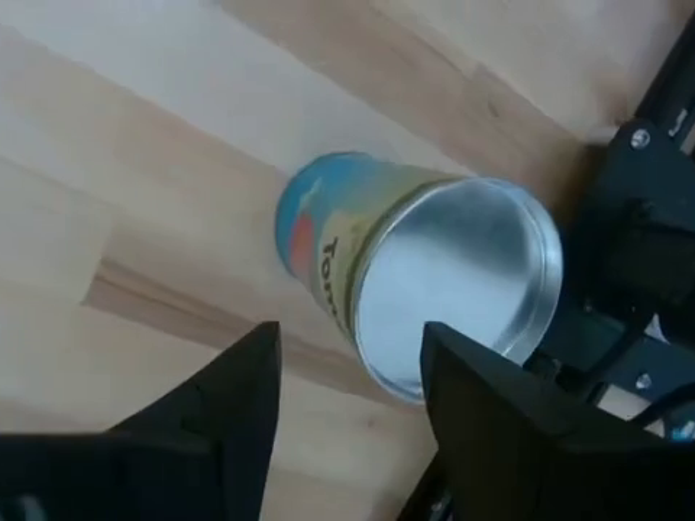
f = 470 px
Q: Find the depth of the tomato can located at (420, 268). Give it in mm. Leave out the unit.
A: 124
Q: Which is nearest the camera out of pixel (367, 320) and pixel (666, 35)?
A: pixel (367, 320)
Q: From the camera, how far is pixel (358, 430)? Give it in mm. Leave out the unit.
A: 244
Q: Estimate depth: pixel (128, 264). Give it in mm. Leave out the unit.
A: 192
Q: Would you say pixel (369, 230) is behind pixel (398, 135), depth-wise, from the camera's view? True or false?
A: False
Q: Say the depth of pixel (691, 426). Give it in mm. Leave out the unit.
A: 247
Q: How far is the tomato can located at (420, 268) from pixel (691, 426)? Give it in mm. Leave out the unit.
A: 213
